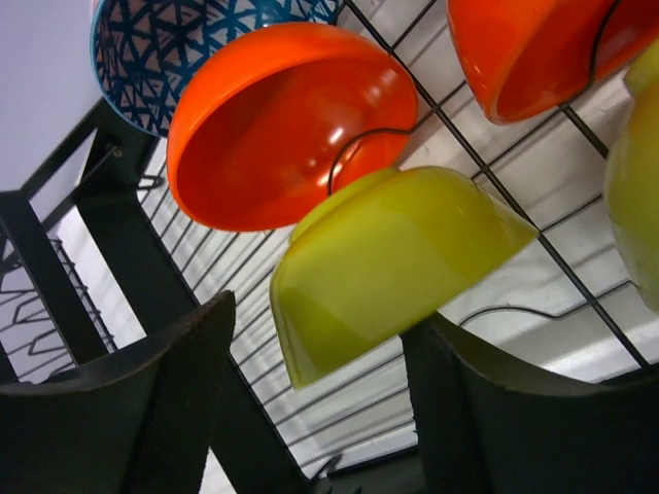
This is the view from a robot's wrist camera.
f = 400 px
1. Between the orange bowl at 288,124 and the lime green bowl at 391,257, which is nearer the lens?
the lime green bowl
2. Between the point at 580,276 and the blue-patterned bowl at 196,41, which is nearer the lens?
the point at 580,276
3. Between the point at 55,196 and the point at 507,199, which is nearer the lens?
the point at 507,199
